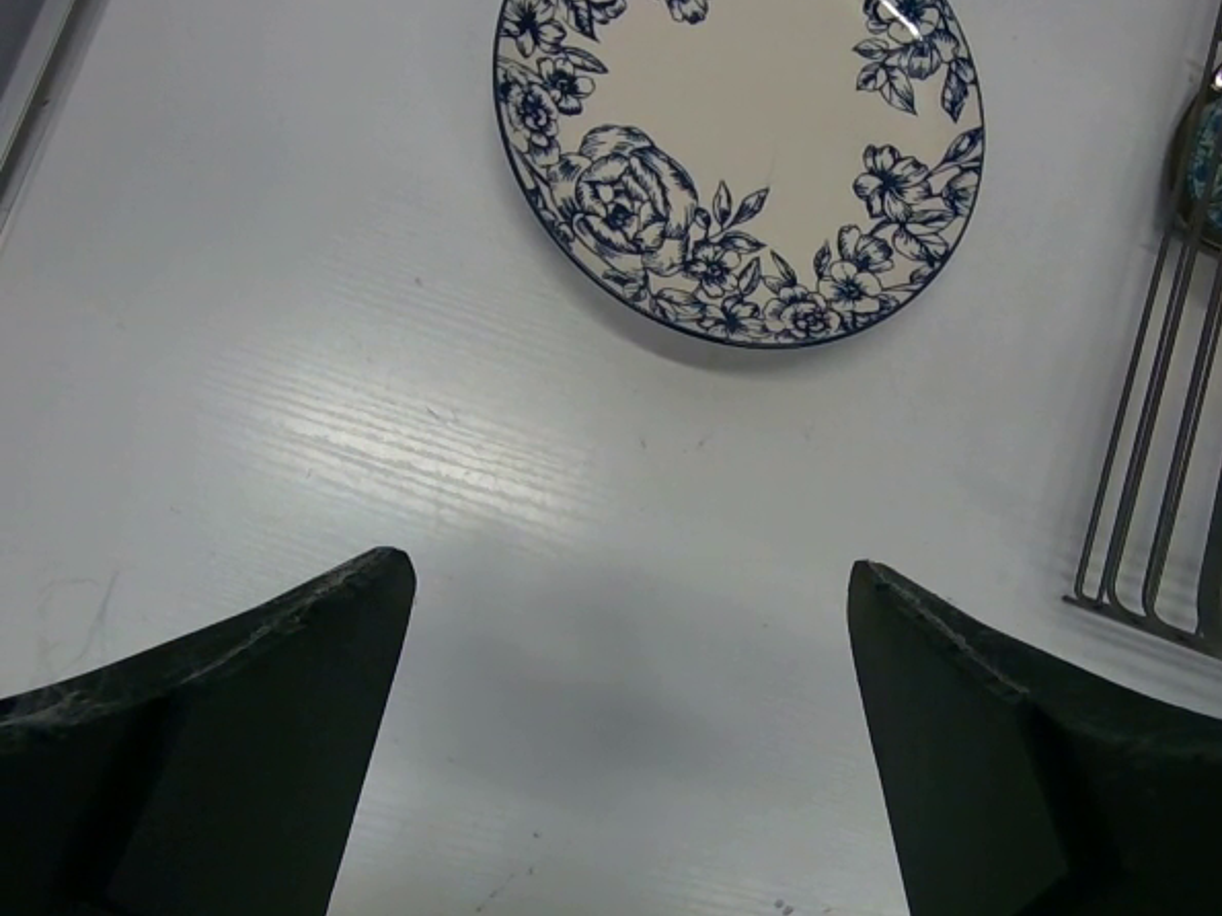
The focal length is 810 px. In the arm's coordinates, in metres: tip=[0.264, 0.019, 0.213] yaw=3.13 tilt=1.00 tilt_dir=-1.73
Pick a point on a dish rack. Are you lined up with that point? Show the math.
Dish rack: at (1198, 549)
Spot straight below the gripper: (540, 568)
Gap right in the picture ~ 0.337 m
Gap up in the picture ~ 0.011 m
Picture right, in the arm's axes = (cos(yaw), sin(yaw)) = (cos(3.13), sin(3.13)) = (-1.000, 0.012)
Picture up, in the arm's axes = (-sin(yaw), cos(yaw)) = (-0.012, -1.000)
Move = gap right * picture right + gap up * picture up = 0.337 * (-1.000, 0.012) + 0.011 * (-0.012, -1.000) = (-0.337, -0.007) m
Goal = tip + move = (0.264, 0.019) + (-0.337, -0.007) = (-0.073, 0.012) m
Length of the move = sqrt((-0.337)**2 + (-0.007)**2) = 0.337 m
Lined up (within 0.02 m)? 0.337 >= 0.02, so no
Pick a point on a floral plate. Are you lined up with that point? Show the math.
Floral plate: at (750, 157)
Spot straight below the gripper: (540, 568)
Gap right in the picture ~ 0.086 m
Gap up in the picture ~ 0.181 m
Picture right, in the arm's axes = (cos(yaw), sin(yaw)) = (cos(3.13), sin(3.13)) = (-1.000, 0.012)
Picture up, in the arm's axes = (-sin(yaw), cos(yaw)) = (-0.012, -1.000)
Move = gap right * picture right + gap up * picture up = 0.086 * (-1.000, 0.012) + 0.181 * (-0.012, -1.000) = (-0.088, -0.180) m
Goal = tip + move = (0.264, 0.019) + (-0.088, -0.180) = (0.176, -0.161) m
Length of the move = sqrt((-0.088)**2 + (-0.180)**2) = 0.200 m
Lined up (within 0.02 m)? 0.200 >= 0.02, so no
